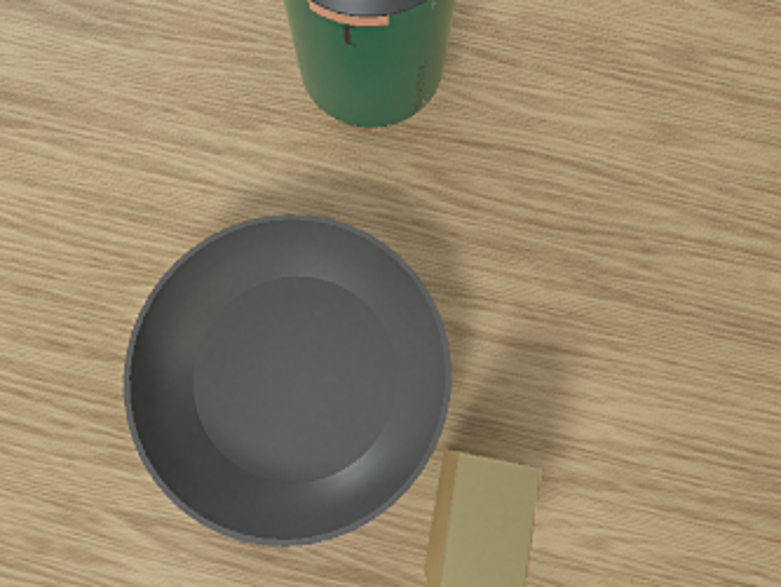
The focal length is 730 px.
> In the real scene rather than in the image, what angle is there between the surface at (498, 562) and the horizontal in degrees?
0
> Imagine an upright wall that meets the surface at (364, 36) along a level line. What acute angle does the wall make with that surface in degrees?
0
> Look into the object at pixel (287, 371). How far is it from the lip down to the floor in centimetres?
2.9
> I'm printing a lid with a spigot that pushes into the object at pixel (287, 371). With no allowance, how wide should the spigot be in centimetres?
13.3
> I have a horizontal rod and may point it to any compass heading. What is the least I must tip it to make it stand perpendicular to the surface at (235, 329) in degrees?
90
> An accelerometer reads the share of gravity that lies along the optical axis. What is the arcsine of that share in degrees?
80
